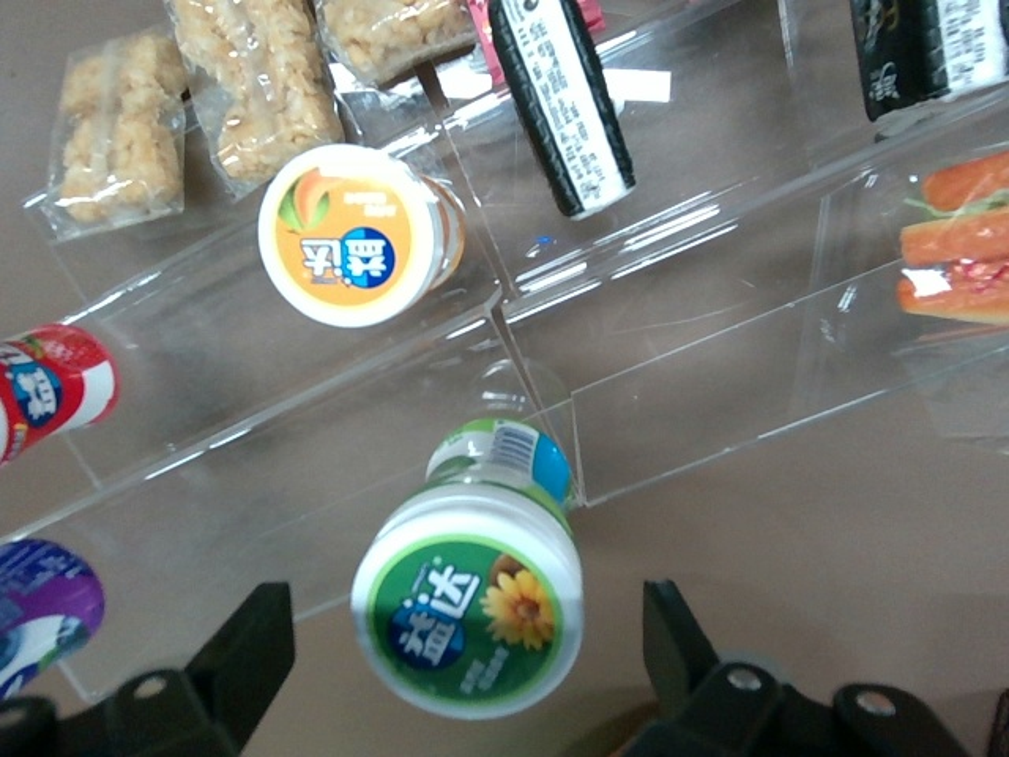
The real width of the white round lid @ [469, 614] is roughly 0.054 m.
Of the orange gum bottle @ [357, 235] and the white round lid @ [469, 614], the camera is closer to the white round lid.
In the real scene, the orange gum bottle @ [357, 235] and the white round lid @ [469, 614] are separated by 0.112 m, point to point.
